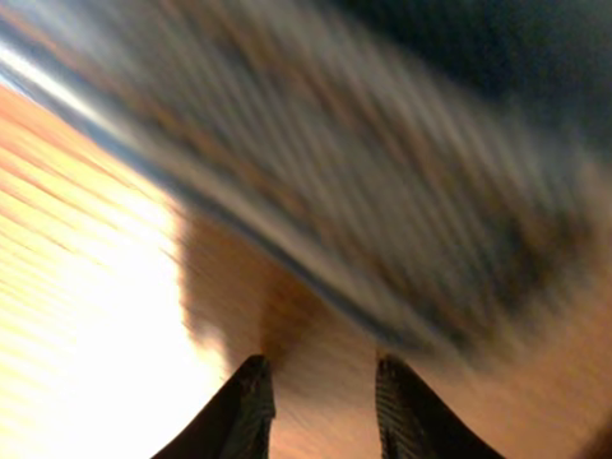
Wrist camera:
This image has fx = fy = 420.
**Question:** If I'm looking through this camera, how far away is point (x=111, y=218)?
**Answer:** 8.7 centimeters

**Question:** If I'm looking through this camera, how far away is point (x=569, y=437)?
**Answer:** 10.7 centimeters

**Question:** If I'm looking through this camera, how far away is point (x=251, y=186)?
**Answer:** 8.5 centimeters

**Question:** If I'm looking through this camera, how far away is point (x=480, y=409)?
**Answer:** 10.3 centimeters

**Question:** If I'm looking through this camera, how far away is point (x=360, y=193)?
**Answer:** 8.5 centimeters

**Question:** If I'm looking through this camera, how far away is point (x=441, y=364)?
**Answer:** 9.9 centimeters

